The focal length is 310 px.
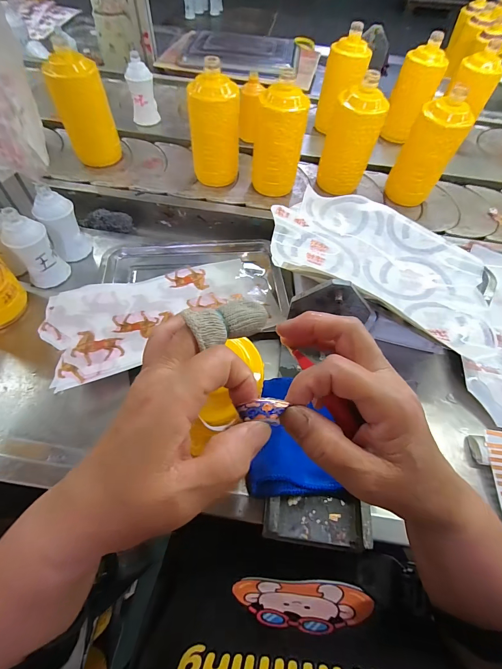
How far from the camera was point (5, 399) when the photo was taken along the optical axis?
0.384 meters

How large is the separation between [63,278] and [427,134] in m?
0.657

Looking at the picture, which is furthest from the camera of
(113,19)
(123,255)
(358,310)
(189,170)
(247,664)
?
(113,19)

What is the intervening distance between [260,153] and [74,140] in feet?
1.162

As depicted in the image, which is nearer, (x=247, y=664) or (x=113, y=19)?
(x=247, y=664)

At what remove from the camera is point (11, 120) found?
369 millimetres

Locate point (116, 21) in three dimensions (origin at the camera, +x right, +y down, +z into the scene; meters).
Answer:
(-0.362, -0.842, 0.827)

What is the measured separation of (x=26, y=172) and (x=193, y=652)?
54.6 centimetres

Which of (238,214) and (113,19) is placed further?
(113,19)

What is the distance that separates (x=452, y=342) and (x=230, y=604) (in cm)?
37.2

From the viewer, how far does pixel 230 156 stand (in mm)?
579

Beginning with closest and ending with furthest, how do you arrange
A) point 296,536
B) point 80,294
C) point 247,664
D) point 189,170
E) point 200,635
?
point 247,664, point 200,635, point 296,536, point 80,294, point 189,170

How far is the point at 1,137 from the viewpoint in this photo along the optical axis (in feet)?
1.181

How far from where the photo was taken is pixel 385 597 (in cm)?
23.0

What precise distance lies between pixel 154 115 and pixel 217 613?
86.5cm

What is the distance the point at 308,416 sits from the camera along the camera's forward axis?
0.174 m

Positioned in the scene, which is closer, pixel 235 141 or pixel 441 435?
pixel 441 435

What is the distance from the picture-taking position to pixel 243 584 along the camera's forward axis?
0.290 metres

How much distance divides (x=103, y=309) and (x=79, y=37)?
1.011 m

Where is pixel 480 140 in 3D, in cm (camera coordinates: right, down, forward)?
(60.8, -51.4, 81.5)

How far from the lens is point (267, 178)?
1.929 ft

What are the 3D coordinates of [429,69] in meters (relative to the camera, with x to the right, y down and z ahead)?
(0.378, -0.562, 0.651)

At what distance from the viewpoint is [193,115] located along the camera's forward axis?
0.516 meters
